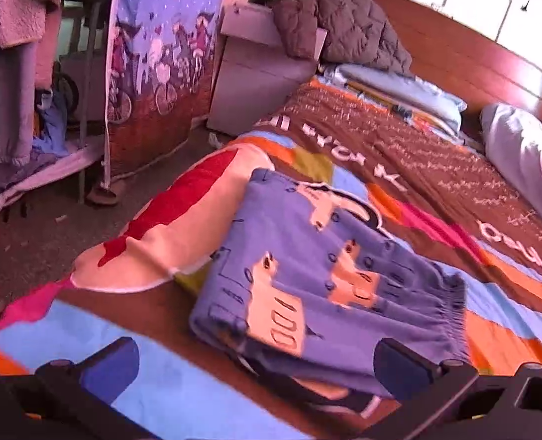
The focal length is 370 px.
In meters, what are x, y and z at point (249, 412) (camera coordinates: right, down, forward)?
(-0.010, 0.098, 0.170)

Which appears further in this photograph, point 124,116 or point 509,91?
point 509,91

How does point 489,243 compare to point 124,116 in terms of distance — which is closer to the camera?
point 489,243

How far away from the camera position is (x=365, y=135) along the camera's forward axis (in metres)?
0.85

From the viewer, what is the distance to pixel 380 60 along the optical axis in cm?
144.5

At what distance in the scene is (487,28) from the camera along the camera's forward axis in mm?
1574

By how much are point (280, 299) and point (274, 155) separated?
30.9cm

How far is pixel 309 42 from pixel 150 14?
2.334 feet

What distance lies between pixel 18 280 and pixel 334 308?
0.79m

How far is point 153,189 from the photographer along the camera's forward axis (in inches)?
45.77

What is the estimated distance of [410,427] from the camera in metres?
0.06

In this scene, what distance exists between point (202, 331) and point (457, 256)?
409 millimetres

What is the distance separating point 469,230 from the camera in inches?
22.91

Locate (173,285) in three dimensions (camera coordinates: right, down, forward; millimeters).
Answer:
(-63, 42, 232)

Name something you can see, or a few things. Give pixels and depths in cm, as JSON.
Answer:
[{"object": "olive quilted jacket", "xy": [342, 26], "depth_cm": 132.2}, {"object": "folded pants", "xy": [327, 275], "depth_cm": 28.0}, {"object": "gathered elastic waistband", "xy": [449, 314], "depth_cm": 27.3}]

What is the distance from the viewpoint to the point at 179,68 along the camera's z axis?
99.5 cm

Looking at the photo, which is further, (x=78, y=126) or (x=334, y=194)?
(x=78, y=126)

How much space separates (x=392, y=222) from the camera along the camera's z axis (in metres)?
0.49
